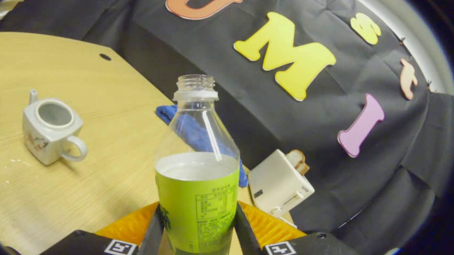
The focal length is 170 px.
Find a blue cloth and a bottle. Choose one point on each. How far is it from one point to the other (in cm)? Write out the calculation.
Blue cloth: pixel (190, 129), depth ≈ 10.8 cm
Bottle: pixel (196, 158), depth ≈ 10.1 cm
Gap across the image ≈ 2.0 cm
Depth gap = 10.8 − 10.1 = 0.7 cm
Total distance = √(gap across the image² + depth gap²) = √(2.0² + 0.7²) = 2.1 cm
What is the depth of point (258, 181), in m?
0.482
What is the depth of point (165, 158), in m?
0.103
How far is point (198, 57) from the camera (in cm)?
63.6
